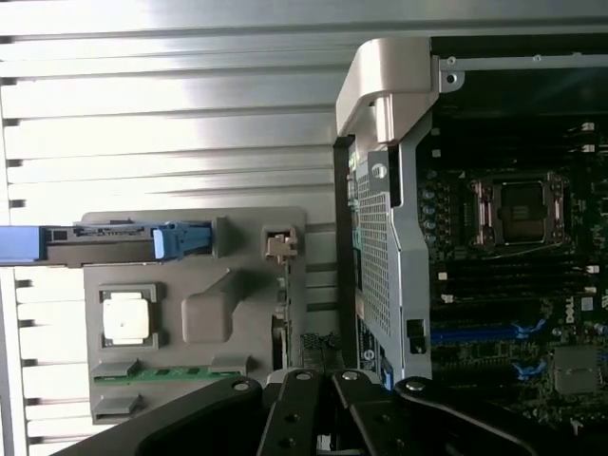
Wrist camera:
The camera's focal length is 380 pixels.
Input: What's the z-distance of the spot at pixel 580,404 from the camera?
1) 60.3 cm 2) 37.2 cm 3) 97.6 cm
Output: 2) 37.2 cm
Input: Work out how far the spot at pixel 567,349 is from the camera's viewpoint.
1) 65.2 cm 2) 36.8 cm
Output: 2) 36.8 cm
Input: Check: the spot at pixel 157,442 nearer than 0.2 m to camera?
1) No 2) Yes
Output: 2) Yes
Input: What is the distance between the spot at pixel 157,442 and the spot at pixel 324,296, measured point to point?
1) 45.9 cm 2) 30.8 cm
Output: 2) 30.8 cm
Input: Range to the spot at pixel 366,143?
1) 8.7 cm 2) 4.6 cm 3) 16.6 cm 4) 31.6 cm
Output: 4) 31.6 cm
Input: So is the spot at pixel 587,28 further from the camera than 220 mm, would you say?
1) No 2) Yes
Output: 2) Yes
